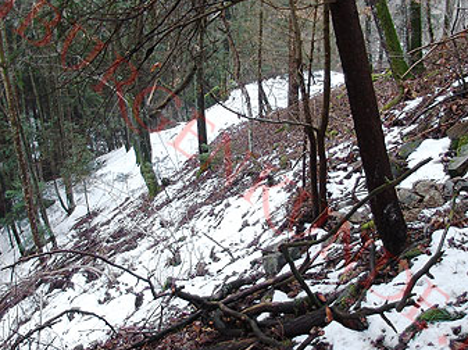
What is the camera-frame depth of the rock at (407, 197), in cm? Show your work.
Edges: (398, 198), (420, 198)
Physical size across the view ≈ 19.9 cm
Size in the image = 420 - 398 = 22 px
Focal length ≈ 390 px
Distance from the camera = focal length · physical size / size in the image = 390 · 19.9 / 22 = 352.8 cm
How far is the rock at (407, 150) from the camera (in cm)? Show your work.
Edges: (397, 158), (419, 138)
Physical size across the view ≈ 33.9 cm
Size in the image = √((419 - 397)² + (158 - 138)²) = 30 px
Distance from the camera = focal length · physical size / size in the image = 390 · 33.9 / 30 = 440.7 cm
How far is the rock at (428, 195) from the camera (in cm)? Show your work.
Edges: (412, 190), (443, 190)
Physical size across the view ≈ 26.8 cm
Size in the image = 443 - 412 = 31 px
Distance from the camera = focal length · physical size / size in the image = 390 · 26.8 / 31 = 337.2 cm
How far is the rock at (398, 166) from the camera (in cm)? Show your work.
Edges: (394, 155), (394, 178)
Physical size across the view ≈ 24.2 cm
Size in the image = 178 - 155 = 23 px
Distance from the camera = focal length · physical size / size in the image = 390 · 24.2 / 23 = 410.3 cm
